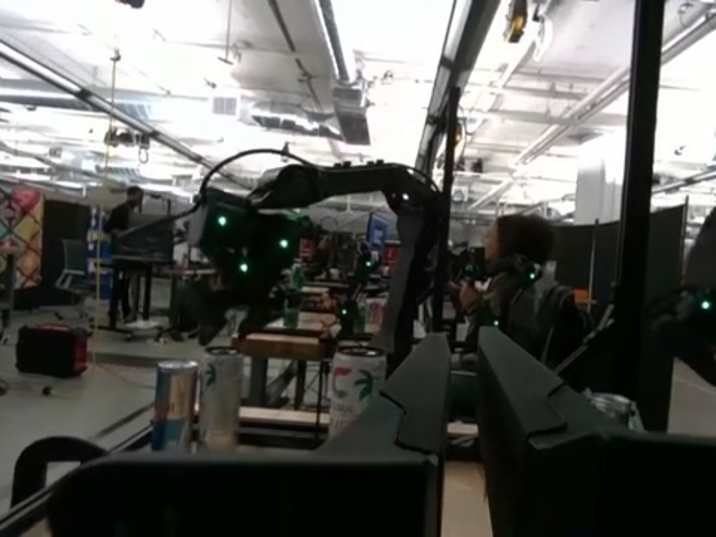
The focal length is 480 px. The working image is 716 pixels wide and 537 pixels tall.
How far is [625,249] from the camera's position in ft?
2.435

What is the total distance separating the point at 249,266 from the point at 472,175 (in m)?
4.764

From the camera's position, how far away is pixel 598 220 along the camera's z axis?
4.709 meters

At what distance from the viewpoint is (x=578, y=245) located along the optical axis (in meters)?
4.577

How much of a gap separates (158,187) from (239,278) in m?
5.373

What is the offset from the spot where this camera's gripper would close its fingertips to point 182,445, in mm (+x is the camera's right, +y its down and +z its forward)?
(-265, 228, 591)

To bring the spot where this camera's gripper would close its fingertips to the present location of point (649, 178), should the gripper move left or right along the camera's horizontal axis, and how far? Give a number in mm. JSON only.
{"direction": "right", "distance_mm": 448}

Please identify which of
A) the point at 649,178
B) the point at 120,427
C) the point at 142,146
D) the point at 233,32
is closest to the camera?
the point at 649,178

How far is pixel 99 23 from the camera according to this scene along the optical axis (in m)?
4.176

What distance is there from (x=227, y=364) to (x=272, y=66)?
4.403 metres

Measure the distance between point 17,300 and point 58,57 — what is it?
91.97 inches

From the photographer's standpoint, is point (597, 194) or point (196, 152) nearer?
point (597, 194)

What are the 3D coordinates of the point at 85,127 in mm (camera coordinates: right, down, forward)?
(-2885, -1503, 5435)

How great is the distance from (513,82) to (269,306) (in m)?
4.121

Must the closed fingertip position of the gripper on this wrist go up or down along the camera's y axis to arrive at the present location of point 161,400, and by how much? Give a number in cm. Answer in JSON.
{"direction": "down", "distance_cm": 16.3}

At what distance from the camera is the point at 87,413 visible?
3.391 metres

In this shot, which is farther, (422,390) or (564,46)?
(564,46)

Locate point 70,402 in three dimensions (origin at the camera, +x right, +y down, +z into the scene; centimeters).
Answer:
(-202.8, 95.0, 361.1)

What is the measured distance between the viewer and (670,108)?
411.7 cm

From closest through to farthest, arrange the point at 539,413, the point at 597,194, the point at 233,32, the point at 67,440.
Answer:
the point at 539,413
the point at 67,440
the point at 233,32
the point at 597,194

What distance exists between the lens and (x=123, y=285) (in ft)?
18.081

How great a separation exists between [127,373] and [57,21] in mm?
2997

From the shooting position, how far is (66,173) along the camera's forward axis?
5531 mm

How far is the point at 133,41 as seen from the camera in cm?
436.6

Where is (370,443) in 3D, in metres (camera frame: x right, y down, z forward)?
(0.002, 0.022, 0.060)

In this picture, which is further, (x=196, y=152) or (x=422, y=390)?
(x=196, y=152)

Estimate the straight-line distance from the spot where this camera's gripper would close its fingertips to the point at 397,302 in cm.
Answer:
66.6
